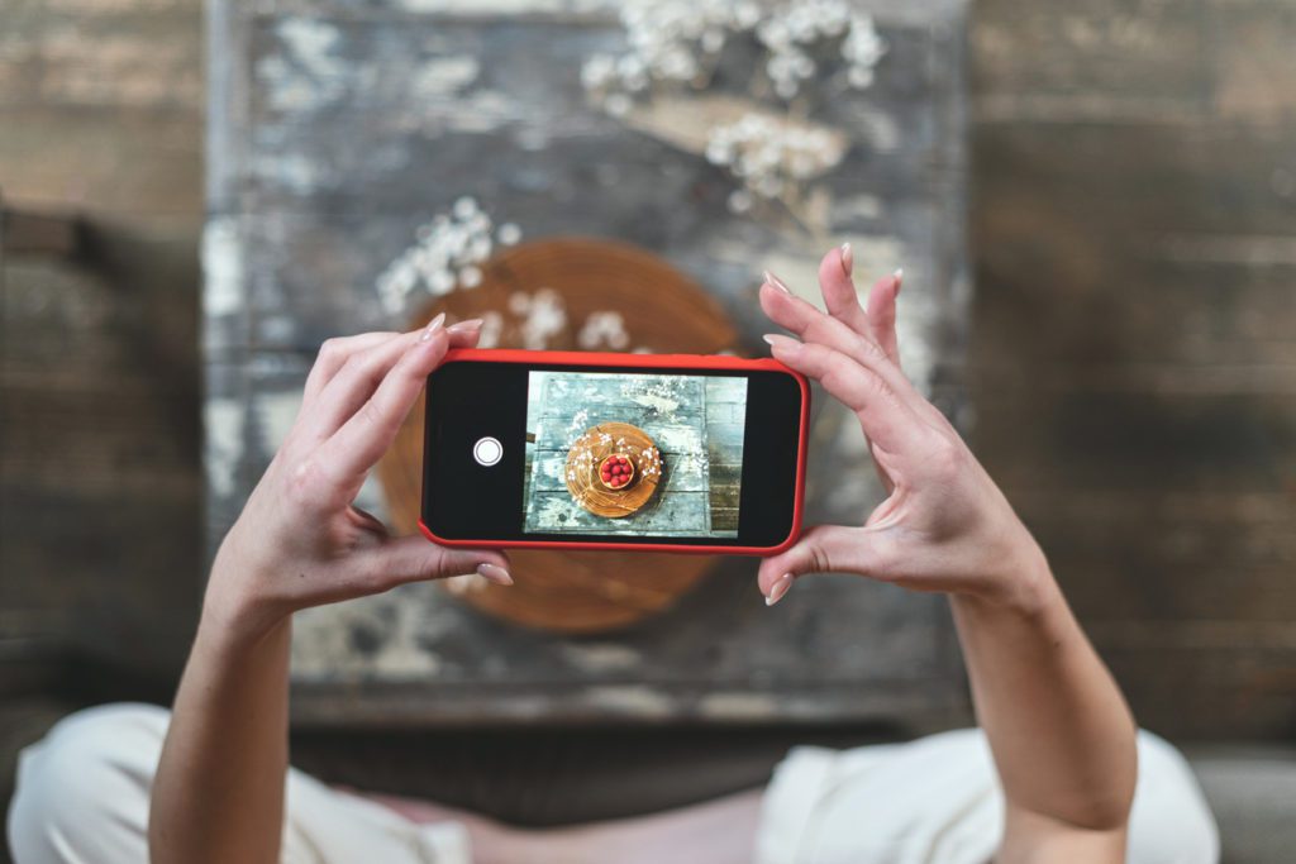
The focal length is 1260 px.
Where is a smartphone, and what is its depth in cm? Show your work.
Pixel: (613, 453)
Endpoints: (427, 449), (804, 453)
Size in the image = √((804 - 427)² + (453 - 449)²) = 377 px
Physical size ≈ 14.8 cm
Depth = focal length · physical size / size in the image = 1260 · 14.8 / 377 = 49.5 cm
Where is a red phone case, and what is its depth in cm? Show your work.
Pixel: (648, 364)
Endpoints: (446, 361), (804, 462)
Size in the image = √((804 - 446)² + (462 - 361)²) = 372 px
Physical size ≈ 14.3 cm
Depth = focal length · physical size / size in the image = 1260 · 14.3 / 372 = 48.4 cm
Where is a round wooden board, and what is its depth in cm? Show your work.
Pixel: (647, 328)
Endpoints: (553, 631), (585, 238)
Size in the image = √((585 - 553)² + (631 - 238)²) = 394 px
Physical size ≈ 25.0 cm
Depth = focal length · physical size / size in the image = 1260 · 25.0 / 394 = 79.9 cm
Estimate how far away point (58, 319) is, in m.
0.951
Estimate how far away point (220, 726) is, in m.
0.503
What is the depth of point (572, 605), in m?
0.809
